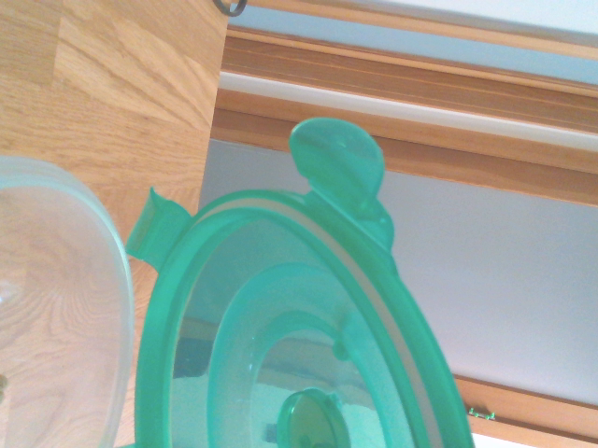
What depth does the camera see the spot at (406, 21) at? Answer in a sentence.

The picture puts the spot at (406, 21) at a depth of 0.81 m.

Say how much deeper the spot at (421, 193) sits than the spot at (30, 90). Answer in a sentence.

The spot at (421, 193) is more remote from the camera than the spot at (30, 90) by 1.74 m.

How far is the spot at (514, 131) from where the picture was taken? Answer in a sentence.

The depth of the spot at (514, 131) is 1.80 m.

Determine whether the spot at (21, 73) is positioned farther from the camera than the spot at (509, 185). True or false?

False.

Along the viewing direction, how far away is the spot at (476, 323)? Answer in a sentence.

In this image, the depth of the spot at (476, 323) is roughly 2.00 m.

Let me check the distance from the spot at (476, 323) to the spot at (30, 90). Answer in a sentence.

Measured point to point, the spot at (476, 323) and the spot at (30, 90) are 1.94 m apart.

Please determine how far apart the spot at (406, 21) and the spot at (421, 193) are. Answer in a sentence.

The distance separating the spot at (406, 21) and the spot at (421, 193) is roughly 1.24 m.

